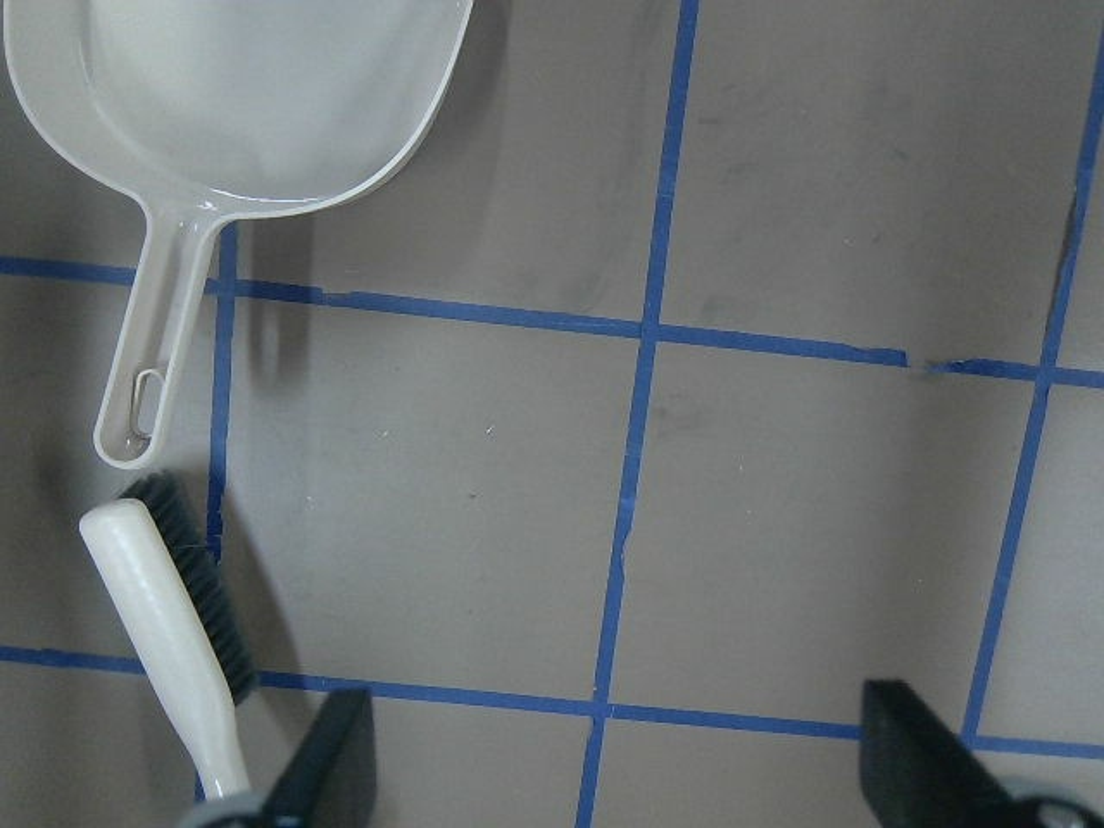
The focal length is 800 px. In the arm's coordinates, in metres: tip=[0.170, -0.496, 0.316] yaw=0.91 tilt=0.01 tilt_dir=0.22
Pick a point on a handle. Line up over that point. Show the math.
Handle: pixel (144, 380)
Spot straight below the gripper: (573, 458)
Gap right in the picture ≈ -0.209 m
Gap up in the picture ≈ 0.055 m
Picture right, in the arm's axes = (cos(yaw), sin(yaw)) = (cos(0.91), sin(0.91)) = (0.614, 0.790)
Picture up, in the arm's axes = (-sin(yaw), cos(yaw)) = (-0.790, 0.614)
Move = gap right × picture right + gap up × picture up = -0.209 × (0.614, 0.790) + 0.055 × (-0.790, 0.614) = (-0.172, -0.131) m
New position = tip + move = (0.170, -0.496) + (-0.172, -0.131) = (-0.002, -0.627) m
Distance to move = √((-0.172)² + (-0.131)²) = 0.216 m
Lined up to begin with (within 0.02 m)? 0.216 ≥ 0.02, so no
